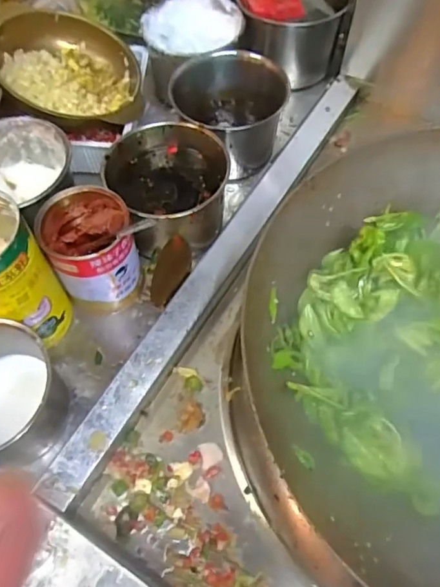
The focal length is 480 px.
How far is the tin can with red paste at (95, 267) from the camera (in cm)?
58.0
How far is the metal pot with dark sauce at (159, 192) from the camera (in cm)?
62.8
